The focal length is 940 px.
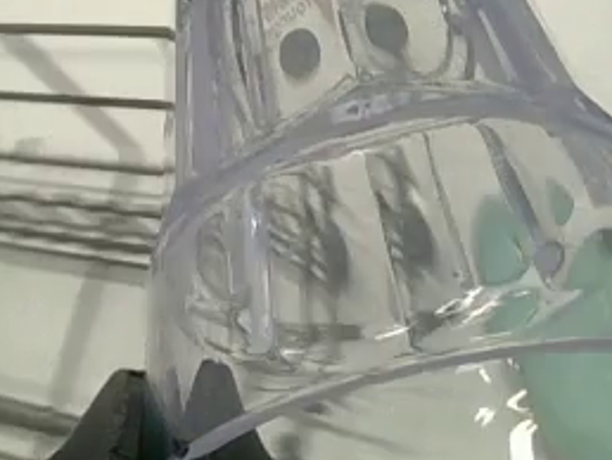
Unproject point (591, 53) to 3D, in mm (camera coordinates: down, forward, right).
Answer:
(-90, 500, 145)

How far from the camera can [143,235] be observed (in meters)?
0.546

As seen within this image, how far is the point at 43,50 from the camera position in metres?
0.636

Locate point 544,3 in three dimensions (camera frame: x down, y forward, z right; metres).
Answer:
(-0.121, 0.520, 0.126)

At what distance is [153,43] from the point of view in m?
0.603

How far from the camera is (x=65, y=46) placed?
2.070ft

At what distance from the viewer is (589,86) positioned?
1.617 ft

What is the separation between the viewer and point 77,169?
0.584 metres

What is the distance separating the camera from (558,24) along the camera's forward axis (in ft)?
1.682

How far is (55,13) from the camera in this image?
64.3 centimetres

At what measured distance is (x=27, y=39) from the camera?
644mm
